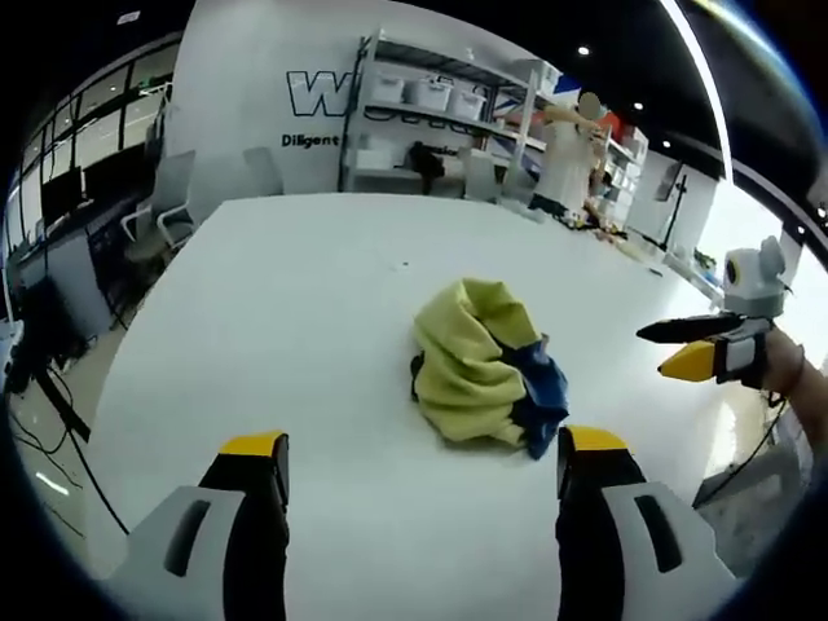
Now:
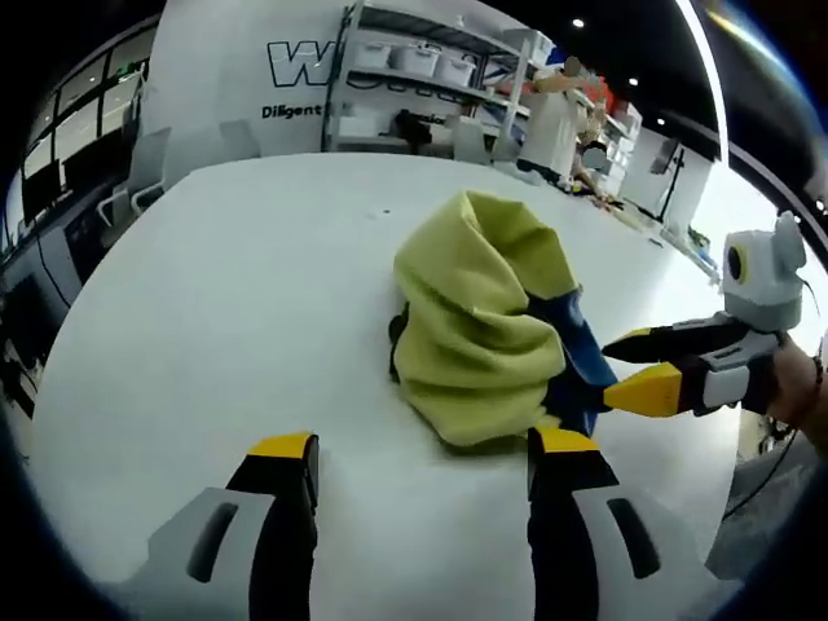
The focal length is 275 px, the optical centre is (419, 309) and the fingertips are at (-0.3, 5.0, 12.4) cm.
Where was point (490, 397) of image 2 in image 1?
[473, 411]
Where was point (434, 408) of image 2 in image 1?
[438, 417]
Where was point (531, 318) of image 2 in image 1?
[501, 363]
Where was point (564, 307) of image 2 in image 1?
[529, 353]
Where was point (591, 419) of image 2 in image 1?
[550, 429]
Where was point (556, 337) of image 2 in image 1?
[519, 375]
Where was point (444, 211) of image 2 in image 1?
[445, 295]
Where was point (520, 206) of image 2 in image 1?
[500, 286]
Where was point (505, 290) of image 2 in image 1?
[483, 347]
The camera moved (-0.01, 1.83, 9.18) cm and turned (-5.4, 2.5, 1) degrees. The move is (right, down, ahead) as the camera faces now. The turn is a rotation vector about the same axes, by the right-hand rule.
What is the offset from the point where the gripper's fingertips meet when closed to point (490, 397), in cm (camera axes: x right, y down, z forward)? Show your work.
Match in image 1: (473, 411)
Lens distortion: small
Corrected for the turn = (473, 411) rotated by (5.4, -2.5, -1) degrees = (461, 381)
Shift in x = 461 - 490 = -29 px
Pixels from centre = 461 - 419 = 42 px
Depth = (focal length × move right - pixels from centre × move ahead) / shift = (275 × (-0.01) - 42 × 9.18) / (-29) = (-2.75 - 385.56) / (-29) = -388.31 / (-29) = 13.4 cm
Right of the camera ≈ 3.6 cm
Down from the camera ≈ 4.5 cm
From the fingertips = (right, down, depth) - fingertips = (3.6, 4.5, 13.4) - (-0.3, 5.0, 12.4) = (3.9, -0.5, 1.0) cm
Between the fingers? maybe
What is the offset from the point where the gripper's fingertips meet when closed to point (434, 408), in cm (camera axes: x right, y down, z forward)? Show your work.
Match in image 1: (438, 417)
Lens distortion: too large to triangulate
Depth ≈ 14.6 cm
Right of the camera ≈ 0.8 cm
Down from the camera ≈ 5.5 cm
From the fingertips = (right, down, depth) - fingertips = (0.8, 5.5, 14.6) - (-0.3, 5.0, 12.4) = (1.1, 0.5, 2.2) cm
Between the fingers? no
